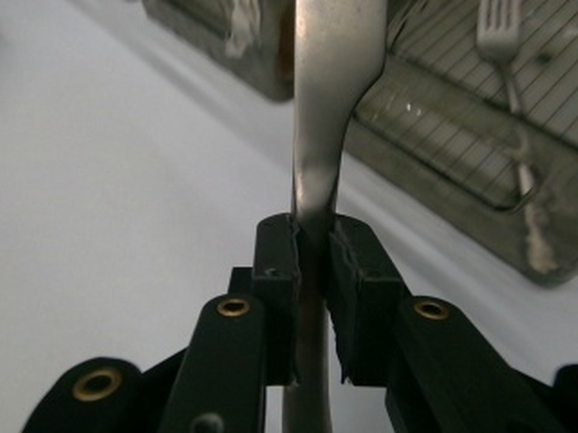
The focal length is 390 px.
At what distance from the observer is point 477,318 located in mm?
170

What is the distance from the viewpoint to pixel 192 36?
0.830 ft

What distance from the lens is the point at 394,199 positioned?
0.200 m

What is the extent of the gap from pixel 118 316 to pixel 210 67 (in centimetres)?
16.6

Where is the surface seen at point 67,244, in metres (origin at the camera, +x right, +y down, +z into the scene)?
(-0.118, 0.015, 0.203)

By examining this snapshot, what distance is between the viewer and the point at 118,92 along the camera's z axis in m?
0.254

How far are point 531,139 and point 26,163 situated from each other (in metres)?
0.261

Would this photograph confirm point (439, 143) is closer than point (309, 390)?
No

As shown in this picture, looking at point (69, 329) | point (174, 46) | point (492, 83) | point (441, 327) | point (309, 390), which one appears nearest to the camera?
point (441, 327)

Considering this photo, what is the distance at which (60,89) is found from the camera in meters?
0.261

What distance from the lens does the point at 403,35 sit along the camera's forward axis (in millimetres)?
254

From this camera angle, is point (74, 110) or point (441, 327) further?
point (74, 110)

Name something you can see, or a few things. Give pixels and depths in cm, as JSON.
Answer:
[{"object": "metal utensil", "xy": [331, 109], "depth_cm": 8.7}]

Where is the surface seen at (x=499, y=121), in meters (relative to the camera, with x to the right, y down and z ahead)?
(0.068, -0.031, 0.131)

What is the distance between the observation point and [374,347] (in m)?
0.075

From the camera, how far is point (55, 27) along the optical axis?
294 mm

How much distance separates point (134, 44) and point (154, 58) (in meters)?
0.025

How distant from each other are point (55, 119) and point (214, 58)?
0.111 meters
